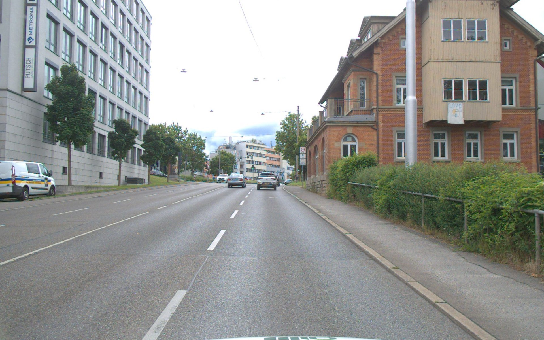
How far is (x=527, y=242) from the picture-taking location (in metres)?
7.05

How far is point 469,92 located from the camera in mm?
27759

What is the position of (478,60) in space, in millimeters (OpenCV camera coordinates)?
(12354, -6204, 27905)

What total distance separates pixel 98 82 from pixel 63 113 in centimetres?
1307

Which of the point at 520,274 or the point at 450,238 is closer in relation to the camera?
the point at 520,274

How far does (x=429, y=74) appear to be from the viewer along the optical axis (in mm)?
27934

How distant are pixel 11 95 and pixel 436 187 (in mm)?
27318

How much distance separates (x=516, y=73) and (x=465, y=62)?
4123mm

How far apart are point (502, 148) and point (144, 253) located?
2669cm

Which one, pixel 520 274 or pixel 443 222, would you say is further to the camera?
pixel 443 222

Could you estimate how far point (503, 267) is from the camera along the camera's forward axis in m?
7.18

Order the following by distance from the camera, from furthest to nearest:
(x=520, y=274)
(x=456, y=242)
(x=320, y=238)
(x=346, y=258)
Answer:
1. (x=320, y=238)
2. (x=456, y=242)
3. (x=346, y=258)
4. (x=520, y=274)

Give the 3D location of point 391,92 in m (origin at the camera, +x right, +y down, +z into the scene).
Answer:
(7.29, -4.52, 28.96)

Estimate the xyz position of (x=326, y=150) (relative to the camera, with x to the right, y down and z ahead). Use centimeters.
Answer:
(322, -103, 2937)

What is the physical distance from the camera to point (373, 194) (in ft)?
56.4

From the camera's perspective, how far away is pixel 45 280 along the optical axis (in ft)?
20.2

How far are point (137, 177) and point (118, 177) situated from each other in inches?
307

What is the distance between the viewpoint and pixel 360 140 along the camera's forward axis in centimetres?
2872

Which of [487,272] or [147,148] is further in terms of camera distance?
[147,148]

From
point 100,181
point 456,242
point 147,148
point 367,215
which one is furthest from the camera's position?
point 147,148

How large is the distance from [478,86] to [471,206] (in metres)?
22.0

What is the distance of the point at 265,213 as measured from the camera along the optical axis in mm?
17059

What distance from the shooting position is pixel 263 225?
12.9 metres
